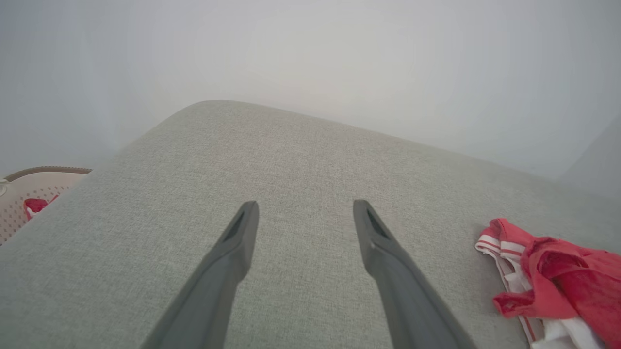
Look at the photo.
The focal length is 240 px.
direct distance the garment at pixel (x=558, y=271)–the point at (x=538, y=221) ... 116 millimetres.
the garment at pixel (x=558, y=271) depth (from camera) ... 199 millimetres.
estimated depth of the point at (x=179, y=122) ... 380 millimetres.
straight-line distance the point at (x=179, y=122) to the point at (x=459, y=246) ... 420 millimetres.
